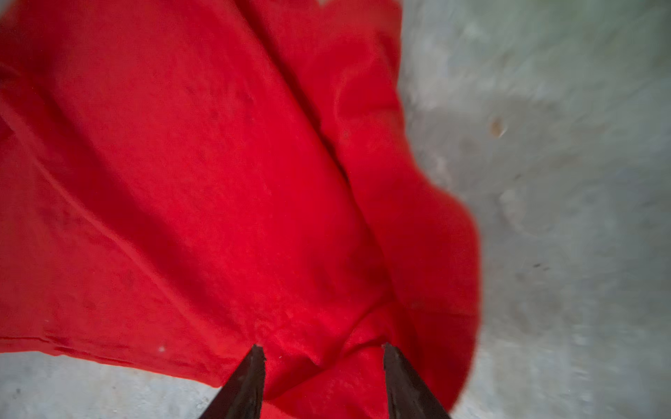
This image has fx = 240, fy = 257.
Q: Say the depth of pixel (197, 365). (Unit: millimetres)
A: About 163 mm
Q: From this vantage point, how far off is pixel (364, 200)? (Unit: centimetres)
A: About 14.1 cm
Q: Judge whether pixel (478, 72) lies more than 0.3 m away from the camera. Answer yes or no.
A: No
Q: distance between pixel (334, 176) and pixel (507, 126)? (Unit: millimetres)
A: About 96 mm
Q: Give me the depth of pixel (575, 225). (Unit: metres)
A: About 0.122 m
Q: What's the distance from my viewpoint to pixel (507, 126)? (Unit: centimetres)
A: About 13.2 cm
